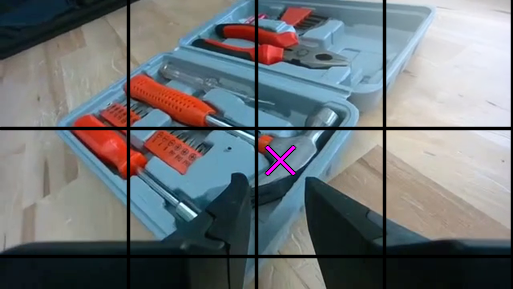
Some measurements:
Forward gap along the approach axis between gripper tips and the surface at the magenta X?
2.7 cm
